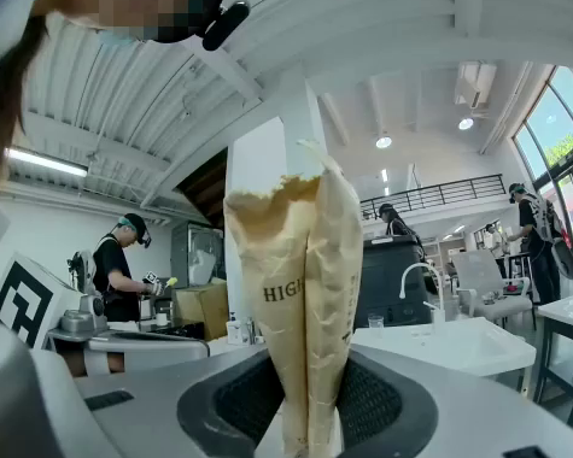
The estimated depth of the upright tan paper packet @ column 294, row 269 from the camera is 0.2 feet.
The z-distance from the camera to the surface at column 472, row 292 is 2.8 feet.
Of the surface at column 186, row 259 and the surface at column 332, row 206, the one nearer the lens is the surface at column 332, row 206.
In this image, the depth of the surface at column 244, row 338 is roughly 3.2 feet.
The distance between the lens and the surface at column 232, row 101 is 5.5 feet.
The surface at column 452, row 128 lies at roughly 13.6 feet from the camera.
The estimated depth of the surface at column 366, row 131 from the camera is 17.0 feet.
